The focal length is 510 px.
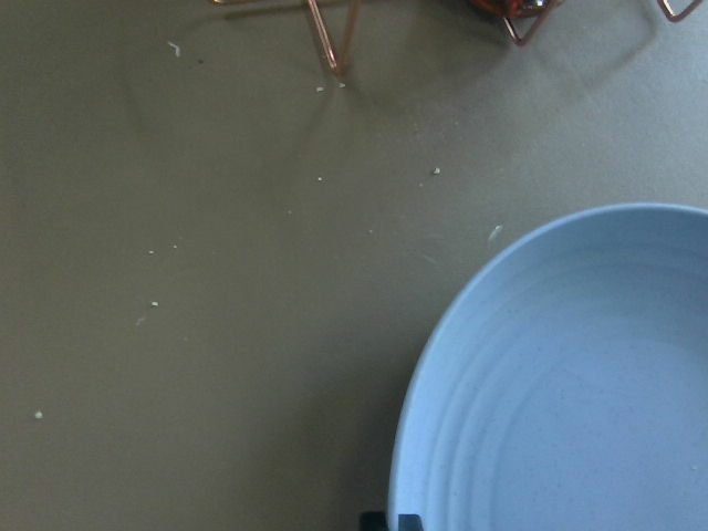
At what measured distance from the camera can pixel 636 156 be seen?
23.3 centimetres

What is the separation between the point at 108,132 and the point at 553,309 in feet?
0.598

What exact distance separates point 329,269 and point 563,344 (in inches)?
3.73

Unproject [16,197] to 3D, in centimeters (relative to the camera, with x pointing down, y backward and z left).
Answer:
(-2.5, -18.4, 12.1)

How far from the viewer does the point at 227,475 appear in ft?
0.557

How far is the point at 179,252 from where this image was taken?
0.616ft

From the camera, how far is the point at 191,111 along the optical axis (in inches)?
8.04

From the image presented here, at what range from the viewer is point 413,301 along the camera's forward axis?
0.197 meters

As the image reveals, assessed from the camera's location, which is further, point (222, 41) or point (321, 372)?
point (222, 41)

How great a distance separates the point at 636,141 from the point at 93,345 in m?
0.242

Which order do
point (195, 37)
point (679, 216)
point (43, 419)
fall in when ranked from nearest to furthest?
point (43, 419), point (679, 216), point (195, 37)

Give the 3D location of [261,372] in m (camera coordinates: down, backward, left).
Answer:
(0.036, -0.181, 0.033)

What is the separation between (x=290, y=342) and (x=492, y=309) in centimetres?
7.4

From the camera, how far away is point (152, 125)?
200mm

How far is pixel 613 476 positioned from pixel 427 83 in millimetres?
174

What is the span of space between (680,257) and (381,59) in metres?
0.147

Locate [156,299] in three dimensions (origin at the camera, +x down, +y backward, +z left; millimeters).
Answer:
(11, -182, 70)

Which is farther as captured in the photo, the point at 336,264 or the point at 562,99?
the point at 562,99

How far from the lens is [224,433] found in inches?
6.82

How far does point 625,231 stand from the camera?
7.54 inches

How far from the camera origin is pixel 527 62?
23.8 cm

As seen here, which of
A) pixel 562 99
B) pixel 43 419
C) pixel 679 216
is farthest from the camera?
pixel 562 99

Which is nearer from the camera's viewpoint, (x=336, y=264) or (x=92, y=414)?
(x=92, y=414)
